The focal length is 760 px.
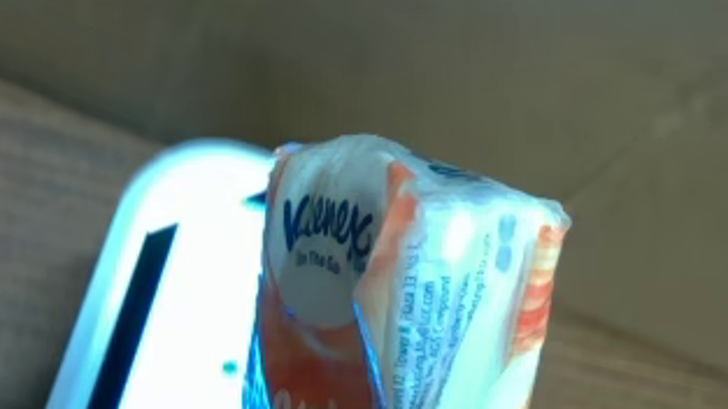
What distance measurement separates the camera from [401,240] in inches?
3.64

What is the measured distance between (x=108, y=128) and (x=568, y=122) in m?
0.16

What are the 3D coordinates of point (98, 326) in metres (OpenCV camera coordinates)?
(-0.056, 0.026, 0.166)

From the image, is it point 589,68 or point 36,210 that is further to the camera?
point 36,210

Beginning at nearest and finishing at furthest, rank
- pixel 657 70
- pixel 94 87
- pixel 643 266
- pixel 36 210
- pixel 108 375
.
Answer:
pixel 108 375, pixel 657 70, pixel 36 210, pixel 94 87, pixel 643 266

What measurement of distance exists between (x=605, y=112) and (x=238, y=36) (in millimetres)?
119

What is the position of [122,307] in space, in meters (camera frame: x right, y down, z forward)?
(-0.052, 0.022, 0.167)

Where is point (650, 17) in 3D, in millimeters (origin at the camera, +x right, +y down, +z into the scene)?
(79, -52, 203)

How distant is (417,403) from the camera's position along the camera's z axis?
0.09 meters

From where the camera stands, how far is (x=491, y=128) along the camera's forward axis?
25.3 cm

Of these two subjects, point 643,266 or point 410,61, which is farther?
point 643,266

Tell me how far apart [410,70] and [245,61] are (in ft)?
0.18

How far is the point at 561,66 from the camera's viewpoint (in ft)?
0.73

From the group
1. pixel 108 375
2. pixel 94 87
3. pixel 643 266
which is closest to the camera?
pixel 108 375

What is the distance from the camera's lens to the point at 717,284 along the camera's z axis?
0.30 meters

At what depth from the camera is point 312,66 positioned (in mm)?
245

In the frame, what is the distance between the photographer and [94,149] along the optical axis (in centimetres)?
26.7

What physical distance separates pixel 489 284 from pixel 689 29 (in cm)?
14.0

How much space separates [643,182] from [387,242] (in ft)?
0.63

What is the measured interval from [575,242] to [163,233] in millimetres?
178

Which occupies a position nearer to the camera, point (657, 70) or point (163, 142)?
point (657, 70)

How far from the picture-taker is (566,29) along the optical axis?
0.21m

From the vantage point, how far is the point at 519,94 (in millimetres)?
237
